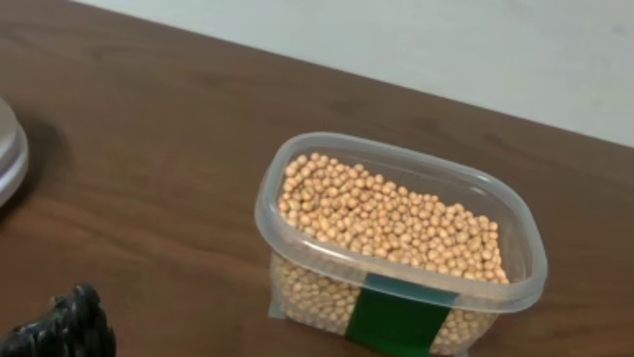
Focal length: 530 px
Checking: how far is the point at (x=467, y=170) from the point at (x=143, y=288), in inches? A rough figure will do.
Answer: I get 8 inches.
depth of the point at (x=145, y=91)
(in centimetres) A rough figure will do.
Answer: The point at (x=145, y=91) sits about 49 centimetres away.
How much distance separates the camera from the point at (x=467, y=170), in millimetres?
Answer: It's about 342 millimetres away.
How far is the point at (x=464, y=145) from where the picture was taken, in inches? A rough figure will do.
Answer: The point at (x=464, y=145) sits about 21 inches away.
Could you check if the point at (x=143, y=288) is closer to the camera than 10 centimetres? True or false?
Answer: false
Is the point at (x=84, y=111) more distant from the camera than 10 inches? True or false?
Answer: true
